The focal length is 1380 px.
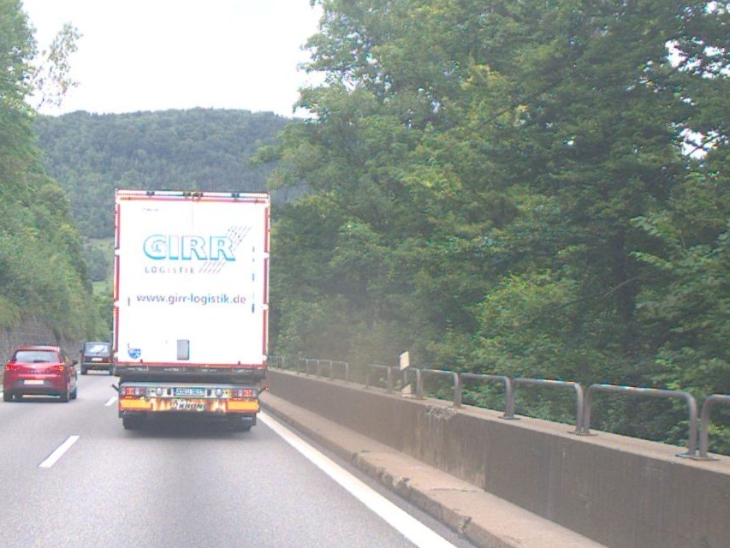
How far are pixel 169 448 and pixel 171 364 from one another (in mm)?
1787

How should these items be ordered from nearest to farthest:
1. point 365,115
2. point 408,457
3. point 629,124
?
point 408,457, point 629,124, point 365,115

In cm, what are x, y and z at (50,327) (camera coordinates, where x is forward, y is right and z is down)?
(7458, -1727, 275)

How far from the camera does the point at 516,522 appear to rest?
1135cm

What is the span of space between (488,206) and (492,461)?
3086 centimetres

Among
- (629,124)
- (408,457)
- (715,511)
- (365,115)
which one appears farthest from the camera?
(365,115)

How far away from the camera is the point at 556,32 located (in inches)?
1036

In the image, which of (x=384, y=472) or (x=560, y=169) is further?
(x=560, y=169)

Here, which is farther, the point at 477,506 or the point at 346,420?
the point at 346,420

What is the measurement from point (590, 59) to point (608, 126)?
5.95ft

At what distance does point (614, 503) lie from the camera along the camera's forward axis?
1026 cm

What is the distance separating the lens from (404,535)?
37.7 ft

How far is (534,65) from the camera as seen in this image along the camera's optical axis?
24792 mm

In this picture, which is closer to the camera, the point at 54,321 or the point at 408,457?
the point at 408,457

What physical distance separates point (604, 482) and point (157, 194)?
42.1 feet

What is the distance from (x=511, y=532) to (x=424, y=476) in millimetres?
4681

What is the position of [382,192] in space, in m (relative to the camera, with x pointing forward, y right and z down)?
(59.69, 0.68, -3.30)

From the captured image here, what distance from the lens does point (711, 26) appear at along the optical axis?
2314 cm

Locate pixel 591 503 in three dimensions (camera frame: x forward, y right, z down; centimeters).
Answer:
(1083, 173, 169)

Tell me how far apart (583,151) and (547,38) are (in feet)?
7.89

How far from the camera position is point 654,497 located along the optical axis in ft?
31.1

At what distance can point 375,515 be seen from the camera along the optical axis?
12.9 m

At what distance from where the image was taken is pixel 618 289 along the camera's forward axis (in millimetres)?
28599
